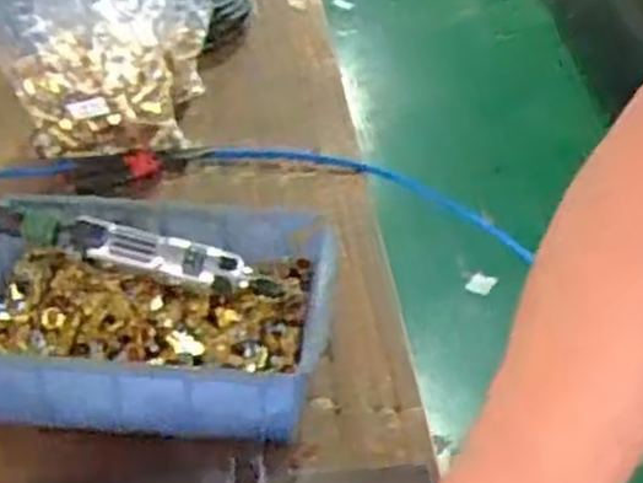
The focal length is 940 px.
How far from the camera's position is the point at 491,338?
196.9 centimetres

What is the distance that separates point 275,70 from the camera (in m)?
1.224

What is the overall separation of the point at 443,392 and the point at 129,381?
1.218 m

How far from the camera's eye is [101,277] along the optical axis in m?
0.781

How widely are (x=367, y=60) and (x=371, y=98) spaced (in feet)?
0.324

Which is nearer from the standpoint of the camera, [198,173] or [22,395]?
[22,395]

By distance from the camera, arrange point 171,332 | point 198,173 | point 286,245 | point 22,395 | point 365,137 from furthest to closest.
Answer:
point 365,137 → point 198,173 → point 286,245 → point 171,332 → point 22,395

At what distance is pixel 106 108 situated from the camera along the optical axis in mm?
941

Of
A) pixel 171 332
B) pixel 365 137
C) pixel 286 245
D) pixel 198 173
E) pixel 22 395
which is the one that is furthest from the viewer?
pixel 365 137

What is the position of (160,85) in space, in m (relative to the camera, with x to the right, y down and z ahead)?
(-0.165, -0.159, 0.958)

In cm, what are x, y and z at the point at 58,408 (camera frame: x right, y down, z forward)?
(-19.8, 12.5, 69.3)

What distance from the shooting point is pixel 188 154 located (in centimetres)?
102.2

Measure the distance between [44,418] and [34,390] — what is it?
3.1cm

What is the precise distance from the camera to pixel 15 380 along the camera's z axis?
26.73 inches

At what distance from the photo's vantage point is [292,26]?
1288 millimetres

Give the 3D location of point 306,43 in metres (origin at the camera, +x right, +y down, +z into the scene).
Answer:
(-0.021, -0.267, 1.281)

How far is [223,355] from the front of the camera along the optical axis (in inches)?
28.55

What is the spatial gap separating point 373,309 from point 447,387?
1048mm

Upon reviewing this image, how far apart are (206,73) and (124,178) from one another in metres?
0.237

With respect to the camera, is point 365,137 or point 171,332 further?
point 365,137

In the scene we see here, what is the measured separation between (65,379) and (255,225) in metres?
0.233

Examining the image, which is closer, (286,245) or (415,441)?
(415,441)

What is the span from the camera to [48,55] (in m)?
0.922
